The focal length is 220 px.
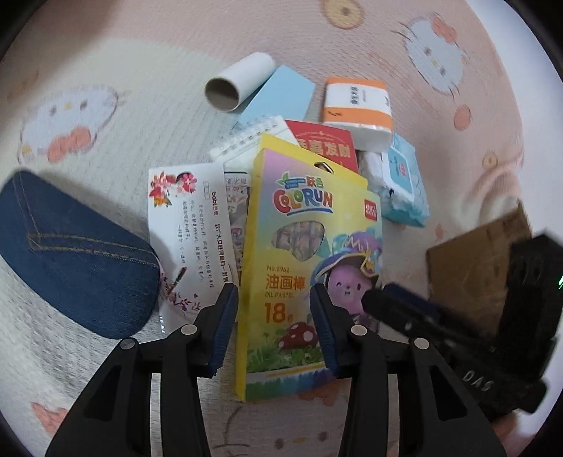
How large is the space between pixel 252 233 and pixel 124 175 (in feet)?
0.350

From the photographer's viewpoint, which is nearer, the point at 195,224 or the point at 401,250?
the point at 195,224

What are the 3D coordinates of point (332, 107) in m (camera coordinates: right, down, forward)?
(0.069, -0.160, 0.235)

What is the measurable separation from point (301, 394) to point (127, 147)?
0.236 metres

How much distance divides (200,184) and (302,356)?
13.3cm

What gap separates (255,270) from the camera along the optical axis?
4.86 inches

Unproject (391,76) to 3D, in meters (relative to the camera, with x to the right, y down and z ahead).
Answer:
(0.188, -0.260, 0.250)

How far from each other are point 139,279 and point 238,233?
0.068m

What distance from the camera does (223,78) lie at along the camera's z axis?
161 mm

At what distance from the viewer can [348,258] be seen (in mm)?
157

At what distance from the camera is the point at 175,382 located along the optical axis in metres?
0.049

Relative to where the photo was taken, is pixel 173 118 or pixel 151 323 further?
pixel 173 118

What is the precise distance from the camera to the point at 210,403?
104mm

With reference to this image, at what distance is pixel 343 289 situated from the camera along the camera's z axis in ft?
0.491

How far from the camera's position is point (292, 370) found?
0.120 m

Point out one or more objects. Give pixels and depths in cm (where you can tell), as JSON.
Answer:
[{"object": "brown cardboard box", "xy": [468, 266]}, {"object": "blue card", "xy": [277, 94], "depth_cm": 19.6}, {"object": "orange-and-white tissue pack", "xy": [358, 105], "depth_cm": 22.6}, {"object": "red envelope", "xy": [324, 144], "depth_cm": 19.8}, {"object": "denim case", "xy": [70, 253]}, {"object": "floral card", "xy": [190, 225], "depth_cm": 12.4}]

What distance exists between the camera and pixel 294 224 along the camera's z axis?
0.141 m

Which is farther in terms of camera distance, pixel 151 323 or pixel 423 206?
pixel 423 206
